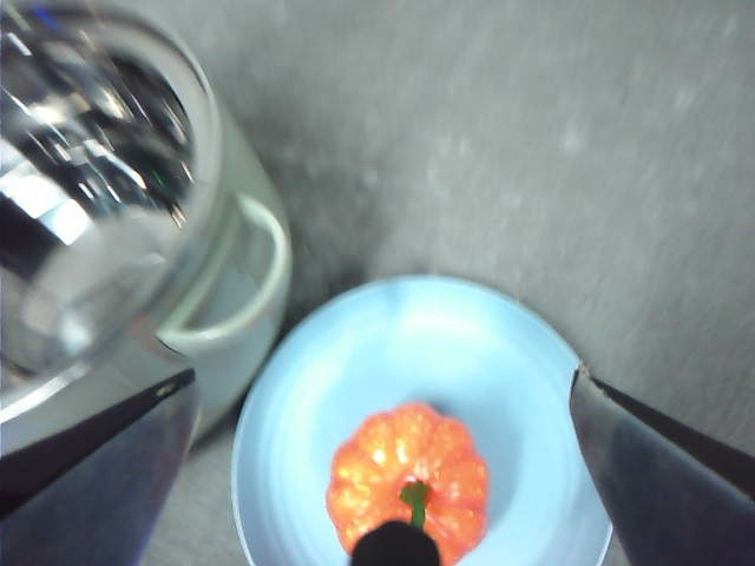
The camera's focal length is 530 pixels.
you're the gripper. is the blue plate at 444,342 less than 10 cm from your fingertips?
no
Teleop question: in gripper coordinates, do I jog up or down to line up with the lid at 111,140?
Move up.
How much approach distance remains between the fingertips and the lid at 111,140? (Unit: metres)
0.228 m in the pointing direction.
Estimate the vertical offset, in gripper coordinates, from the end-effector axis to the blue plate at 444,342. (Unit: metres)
It's 0.080 m down.
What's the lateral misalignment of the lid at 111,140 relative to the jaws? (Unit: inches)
It comes to 6.7 in to the left.
